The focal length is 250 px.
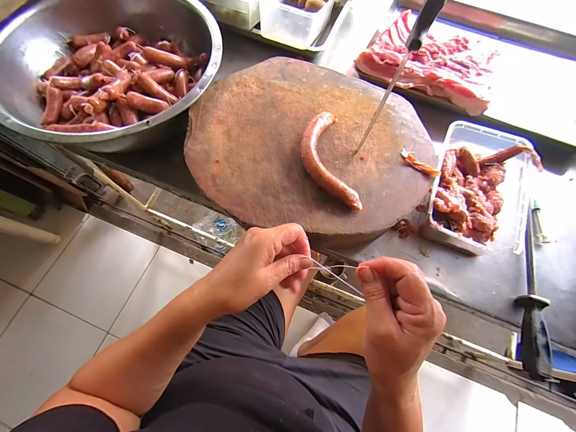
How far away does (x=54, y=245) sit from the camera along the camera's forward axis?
116.9cm

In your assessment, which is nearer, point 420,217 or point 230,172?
point 230,172

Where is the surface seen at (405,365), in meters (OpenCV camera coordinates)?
(0.100, 0.127, 0.215)

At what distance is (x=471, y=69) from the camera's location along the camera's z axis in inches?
23.75

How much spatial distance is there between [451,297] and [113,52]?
2.884 feet

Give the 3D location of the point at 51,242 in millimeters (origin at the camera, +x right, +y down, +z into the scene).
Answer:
(-1085, 121, 1166)

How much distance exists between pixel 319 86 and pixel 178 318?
0.497 m

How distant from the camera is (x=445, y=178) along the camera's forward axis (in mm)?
513

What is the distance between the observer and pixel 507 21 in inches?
28.88

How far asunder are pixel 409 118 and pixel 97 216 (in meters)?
1.400

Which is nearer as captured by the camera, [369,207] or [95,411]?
[95,411]

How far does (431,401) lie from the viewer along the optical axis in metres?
0.970

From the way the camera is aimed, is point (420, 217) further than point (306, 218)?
Yes

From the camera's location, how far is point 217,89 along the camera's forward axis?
52.0 cm

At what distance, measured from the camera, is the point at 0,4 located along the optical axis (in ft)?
1.925

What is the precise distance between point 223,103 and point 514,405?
1.396 m

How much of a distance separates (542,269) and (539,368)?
0.643 ft

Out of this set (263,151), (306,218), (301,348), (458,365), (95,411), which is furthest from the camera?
(458,365)

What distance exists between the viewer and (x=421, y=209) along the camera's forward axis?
0.500 meters

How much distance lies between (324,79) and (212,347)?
564 millimetres

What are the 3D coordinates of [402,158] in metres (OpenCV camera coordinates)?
(0.214, -0.108, 0.474)

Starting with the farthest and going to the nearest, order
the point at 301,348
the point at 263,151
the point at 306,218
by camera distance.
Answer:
the point at 301,348 → the point at 263,151 → the point at 306,218

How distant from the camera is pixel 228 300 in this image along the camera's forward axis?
0.813 ft
